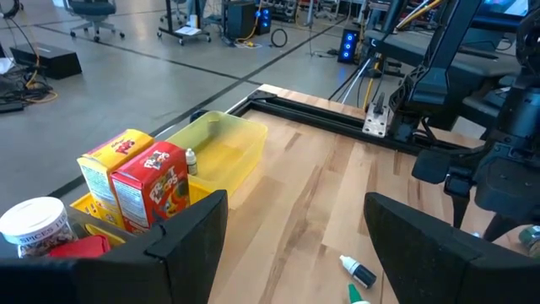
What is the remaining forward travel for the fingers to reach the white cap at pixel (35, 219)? 0.101 metres
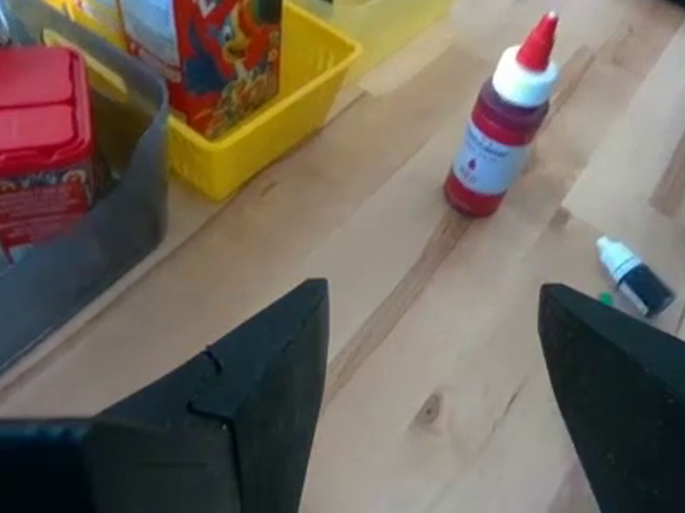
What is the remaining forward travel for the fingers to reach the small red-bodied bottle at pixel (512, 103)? 0.162 metres
